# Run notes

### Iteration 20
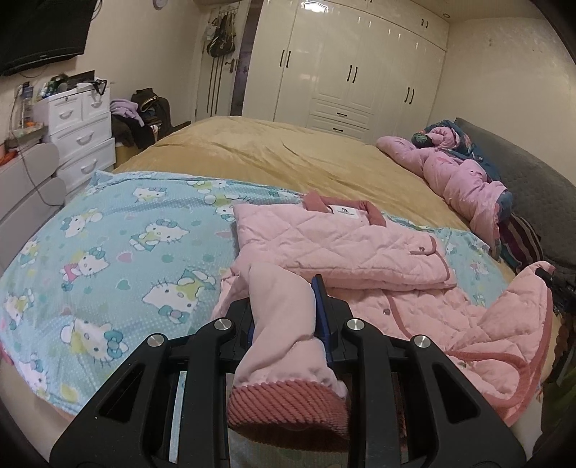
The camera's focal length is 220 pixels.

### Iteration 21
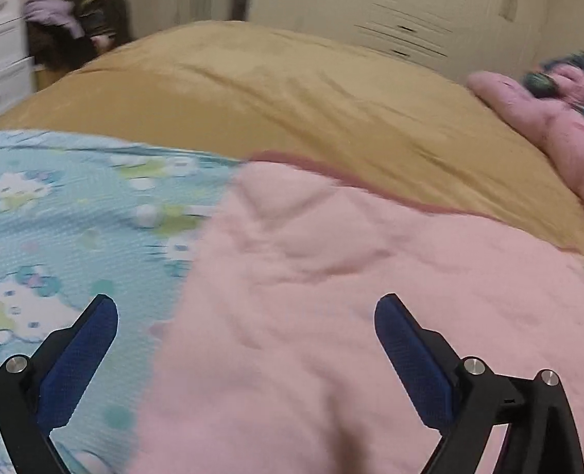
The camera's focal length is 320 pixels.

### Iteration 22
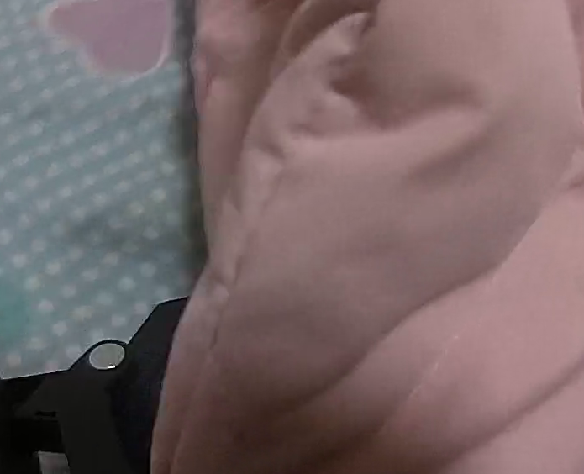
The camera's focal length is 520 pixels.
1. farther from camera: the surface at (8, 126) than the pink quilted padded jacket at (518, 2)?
yes
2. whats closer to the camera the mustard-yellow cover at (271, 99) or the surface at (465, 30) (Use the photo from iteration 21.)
mustard-yellow cover at (271, 99)
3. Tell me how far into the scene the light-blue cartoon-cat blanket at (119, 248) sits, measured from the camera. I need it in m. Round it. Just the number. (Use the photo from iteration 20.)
0.34
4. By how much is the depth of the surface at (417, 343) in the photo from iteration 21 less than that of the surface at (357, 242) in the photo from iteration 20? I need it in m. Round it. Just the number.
0.31
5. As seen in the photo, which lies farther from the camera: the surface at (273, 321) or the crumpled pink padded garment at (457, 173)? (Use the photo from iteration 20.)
crumpled pink padded garment at (457, 173)
